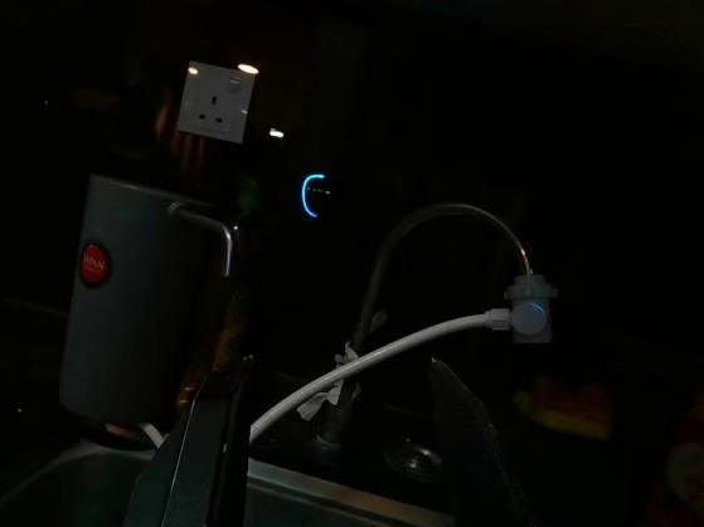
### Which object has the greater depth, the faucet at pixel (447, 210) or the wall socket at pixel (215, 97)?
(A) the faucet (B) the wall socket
B

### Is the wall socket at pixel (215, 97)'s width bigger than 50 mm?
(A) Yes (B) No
A

